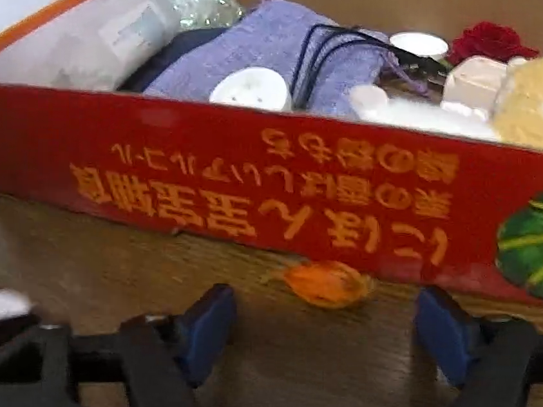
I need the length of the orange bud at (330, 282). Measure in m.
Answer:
Maybe 0.03 metres.
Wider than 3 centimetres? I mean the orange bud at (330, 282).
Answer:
No
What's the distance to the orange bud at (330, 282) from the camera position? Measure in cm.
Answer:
16 centimetres from the camera.
